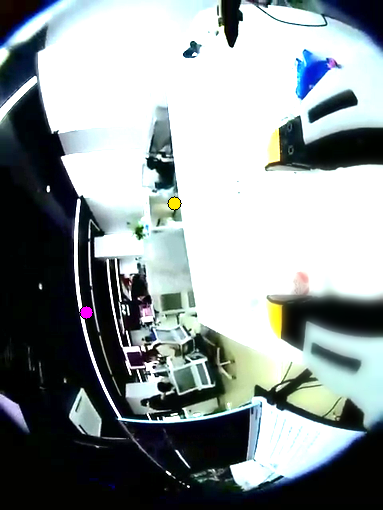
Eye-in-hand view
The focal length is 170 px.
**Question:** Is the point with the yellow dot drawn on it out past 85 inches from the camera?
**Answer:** yes

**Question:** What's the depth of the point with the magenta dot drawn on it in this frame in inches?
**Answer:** about 143.0 inches

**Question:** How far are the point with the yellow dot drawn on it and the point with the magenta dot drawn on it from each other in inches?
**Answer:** about 151.5 inches

